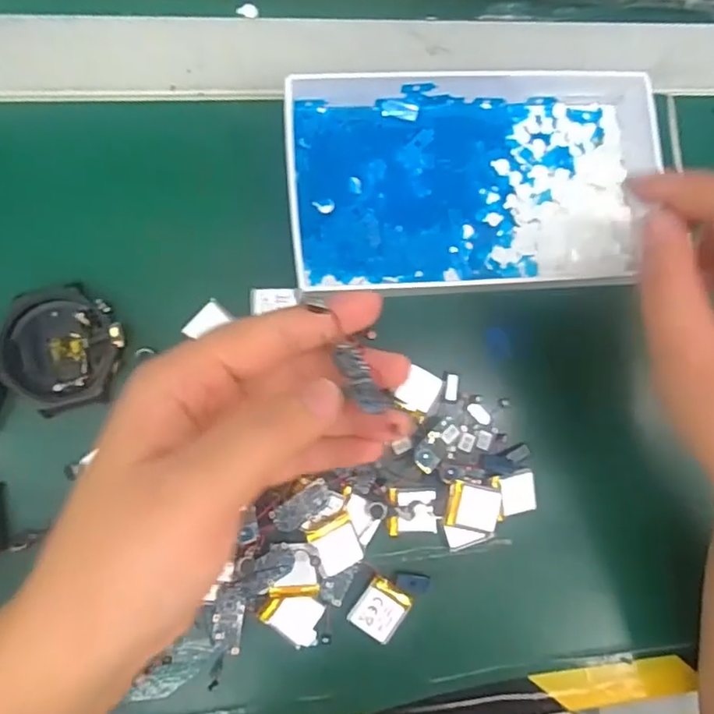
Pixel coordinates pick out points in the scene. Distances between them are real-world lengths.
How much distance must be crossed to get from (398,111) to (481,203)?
2.35 inches

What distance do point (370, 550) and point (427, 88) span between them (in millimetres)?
217

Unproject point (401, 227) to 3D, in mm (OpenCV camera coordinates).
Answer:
(21, -62, 282)

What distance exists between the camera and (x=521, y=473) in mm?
274

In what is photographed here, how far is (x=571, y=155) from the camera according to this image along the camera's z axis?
29.6cm

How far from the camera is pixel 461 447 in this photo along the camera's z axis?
0.894ft

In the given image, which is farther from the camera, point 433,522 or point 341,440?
point 433,522

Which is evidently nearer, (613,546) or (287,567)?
(287,567)

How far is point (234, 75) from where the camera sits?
284mm

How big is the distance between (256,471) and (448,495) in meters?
0.131

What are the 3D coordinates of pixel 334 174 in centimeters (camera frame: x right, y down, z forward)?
(-1.1, -8.7, 27.9)

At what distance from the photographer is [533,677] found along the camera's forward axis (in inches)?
10.86

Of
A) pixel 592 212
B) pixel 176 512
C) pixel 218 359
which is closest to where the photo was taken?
pixel 176 512

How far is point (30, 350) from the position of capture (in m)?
0.257

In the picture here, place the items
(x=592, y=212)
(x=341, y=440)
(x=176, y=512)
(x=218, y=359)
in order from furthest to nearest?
1. (x=592, y=212)
2. (x=341, y=440)
3. (x=218, y=359)
4. (x=176, y=512)

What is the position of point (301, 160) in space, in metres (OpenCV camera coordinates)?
(-0.026, -0.093, 0.277)

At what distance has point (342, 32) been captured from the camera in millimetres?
295

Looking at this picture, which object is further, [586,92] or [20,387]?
[586,92]

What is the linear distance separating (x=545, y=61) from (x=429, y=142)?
0.083 meters

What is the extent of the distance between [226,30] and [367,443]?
21.2 cm

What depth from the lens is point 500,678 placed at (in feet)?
0.897

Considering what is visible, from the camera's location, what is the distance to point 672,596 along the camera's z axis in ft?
0.919
